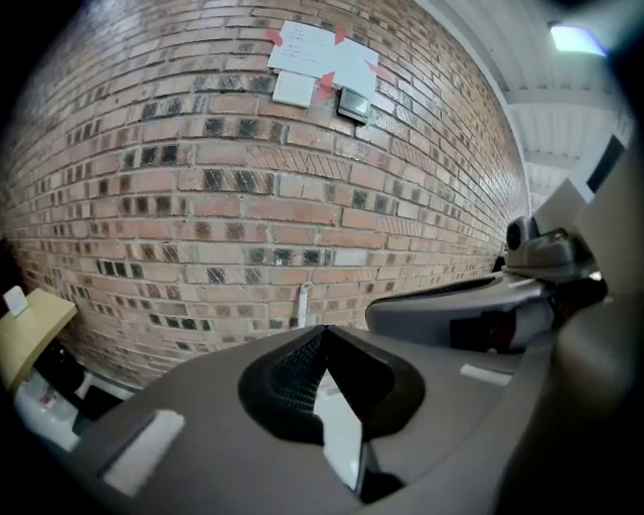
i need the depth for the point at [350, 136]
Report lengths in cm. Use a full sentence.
The point at [350, 136] has a depth from the camera of 33.4 centimeters.
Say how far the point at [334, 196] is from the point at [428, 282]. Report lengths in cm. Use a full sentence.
The distance of the point at [334, 196] from the point at [428, 282] is about 67.5 centimeters.
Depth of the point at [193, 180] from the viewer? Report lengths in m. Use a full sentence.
Looking through the camera, the point at [193, 180] is about 0.258 meters away.
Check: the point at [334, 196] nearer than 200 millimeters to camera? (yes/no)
no
